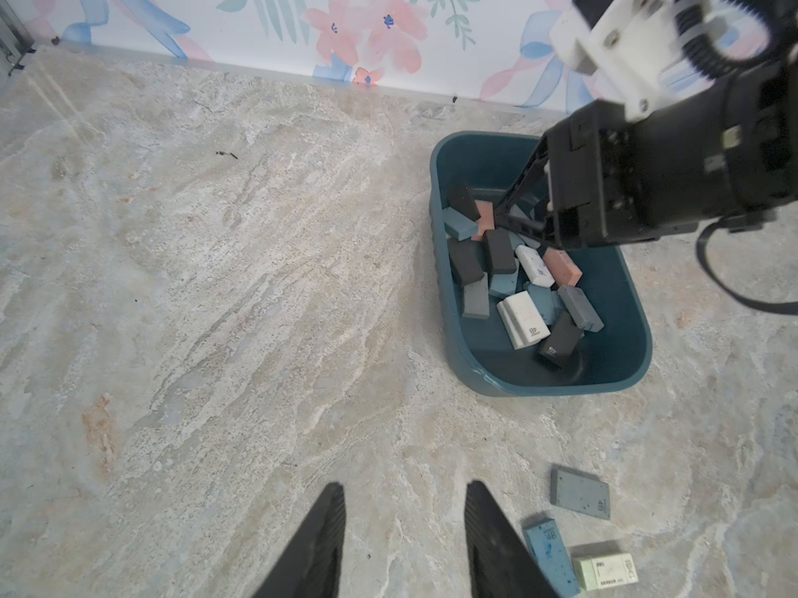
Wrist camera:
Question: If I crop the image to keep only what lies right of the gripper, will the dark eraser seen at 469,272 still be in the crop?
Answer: Yes

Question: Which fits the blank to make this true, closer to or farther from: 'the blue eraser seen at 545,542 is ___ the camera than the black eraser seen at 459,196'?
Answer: Closer to

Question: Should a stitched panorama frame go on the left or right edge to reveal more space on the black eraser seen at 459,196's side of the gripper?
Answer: Right

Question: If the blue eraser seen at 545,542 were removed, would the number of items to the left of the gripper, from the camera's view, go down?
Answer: No

